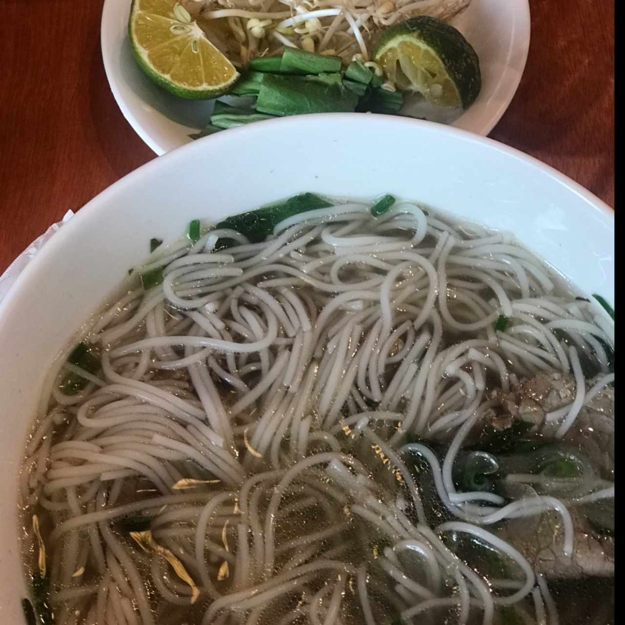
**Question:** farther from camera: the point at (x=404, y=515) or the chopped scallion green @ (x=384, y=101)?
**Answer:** the chopped scallion green @ (x=384, y=101)

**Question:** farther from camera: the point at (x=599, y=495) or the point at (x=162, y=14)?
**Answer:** the point at (x=162, y=14)

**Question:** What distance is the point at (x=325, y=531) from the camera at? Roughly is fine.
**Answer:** 33 cm

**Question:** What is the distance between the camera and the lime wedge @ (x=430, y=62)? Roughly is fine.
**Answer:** 37 cm

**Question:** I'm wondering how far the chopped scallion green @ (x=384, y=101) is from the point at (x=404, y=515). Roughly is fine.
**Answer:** 18 cm

